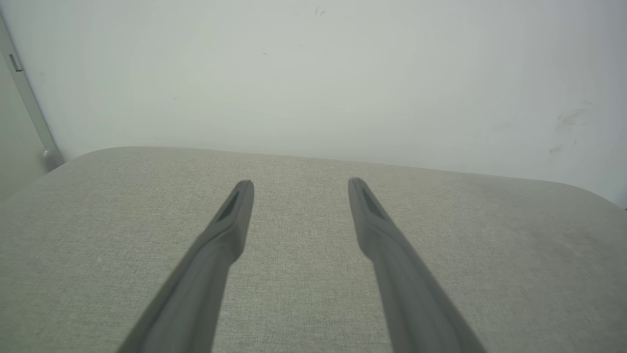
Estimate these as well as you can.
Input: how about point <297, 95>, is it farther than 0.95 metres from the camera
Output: No
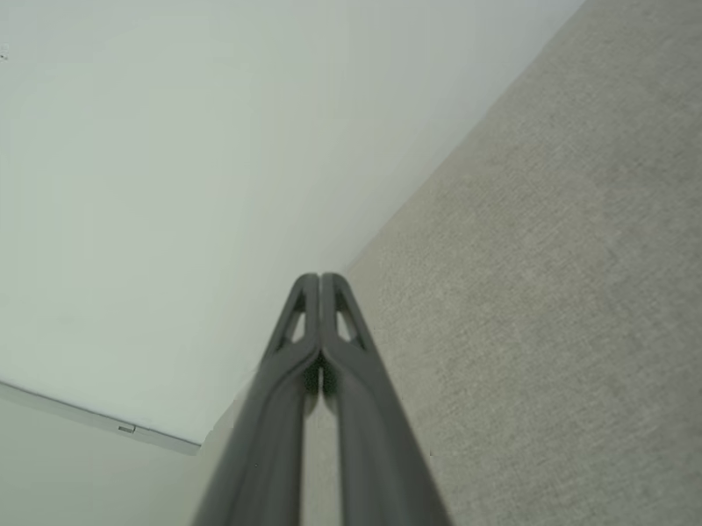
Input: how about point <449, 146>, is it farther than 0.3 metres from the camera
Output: Yes
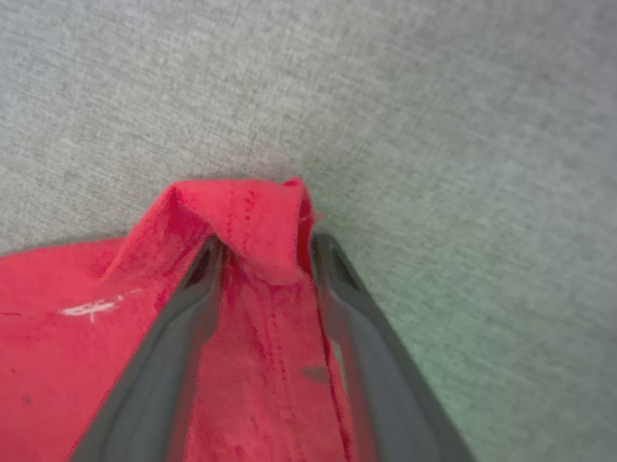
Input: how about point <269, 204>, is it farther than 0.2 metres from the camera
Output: No
